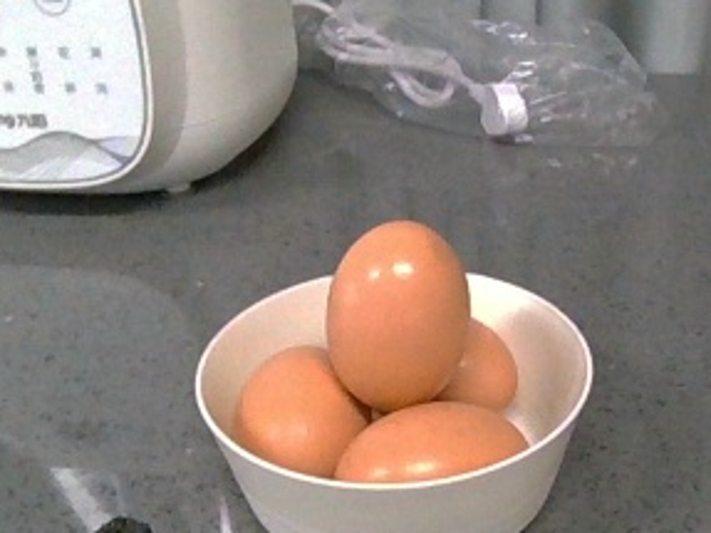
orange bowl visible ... False
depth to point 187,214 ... 52 cm
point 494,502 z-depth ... 26 cm
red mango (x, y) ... Not found
